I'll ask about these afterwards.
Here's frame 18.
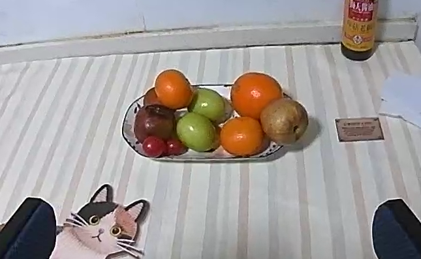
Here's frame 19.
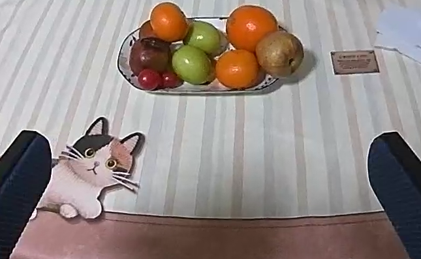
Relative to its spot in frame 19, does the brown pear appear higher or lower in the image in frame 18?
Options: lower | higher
lower
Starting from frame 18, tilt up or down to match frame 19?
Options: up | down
down
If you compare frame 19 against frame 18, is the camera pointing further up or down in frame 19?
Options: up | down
down
